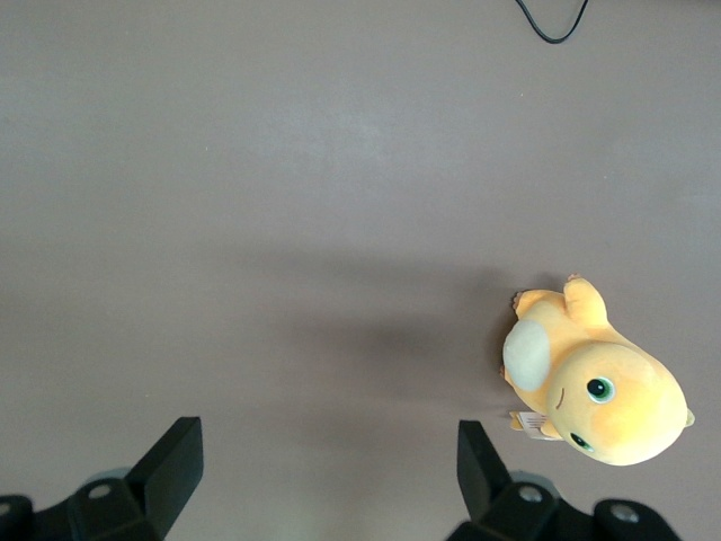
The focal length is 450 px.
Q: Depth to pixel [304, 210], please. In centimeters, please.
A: It's roughly 56.1 cm from the lens.
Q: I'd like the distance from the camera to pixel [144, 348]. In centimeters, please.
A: The depth is 59.8 cm.
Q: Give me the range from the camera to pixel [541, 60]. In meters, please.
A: Close to 0.530 m.
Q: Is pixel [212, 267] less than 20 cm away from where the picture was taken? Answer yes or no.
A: No
